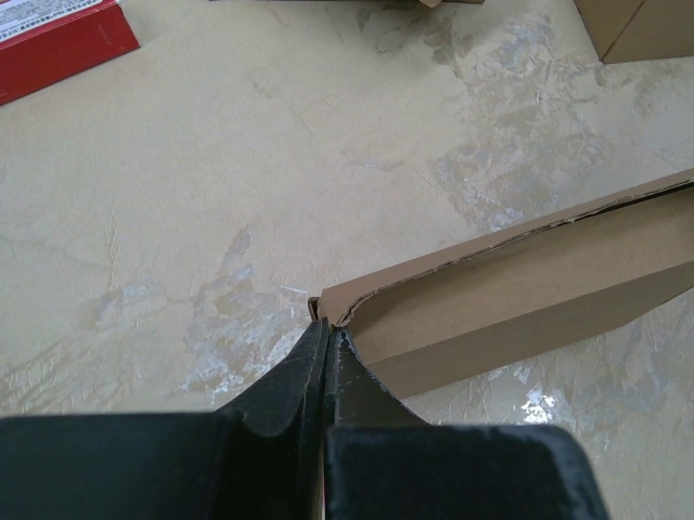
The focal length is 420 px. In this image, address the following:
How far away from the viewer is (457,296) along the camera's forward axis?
0.153m

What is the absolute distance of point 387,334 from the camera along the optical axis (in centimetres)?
14.9

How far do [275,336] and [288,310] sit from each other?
19 millimetres

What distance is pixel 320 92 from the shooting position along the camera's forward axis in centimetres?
35.3

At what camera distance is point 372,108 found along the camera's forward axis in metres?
0.348

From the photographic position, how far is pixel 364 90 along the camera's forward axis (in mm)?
354

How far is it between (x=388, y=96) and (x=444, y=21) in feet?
0.339

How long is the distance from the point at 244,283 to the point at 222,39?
0.754 ft

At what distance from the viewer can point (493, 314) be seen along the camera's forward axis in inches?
6.02

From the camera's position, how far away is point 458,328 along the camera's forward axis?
15.2 centimetres

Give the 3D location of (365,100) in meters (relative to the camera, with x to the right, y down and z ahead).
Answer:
(0.010, -0.136, 0.351)

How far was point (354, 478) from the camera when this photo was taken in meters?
0.030

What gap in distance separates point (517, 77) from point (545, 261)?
0.881ft

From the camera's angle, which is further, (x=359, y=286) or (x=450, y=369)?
(x=450, y=369)

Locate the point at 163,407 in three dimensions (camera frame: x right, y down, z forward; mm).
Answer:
(-121, 91, 265)

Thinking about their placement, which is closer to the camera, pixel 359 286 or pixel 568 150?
pixel 359 286

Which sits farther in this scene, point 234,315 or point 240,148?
point 240,148

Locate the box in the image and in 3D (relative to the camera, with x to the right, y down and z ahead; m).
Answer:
(521, 293), at (0.061, 0.011, 0.155)
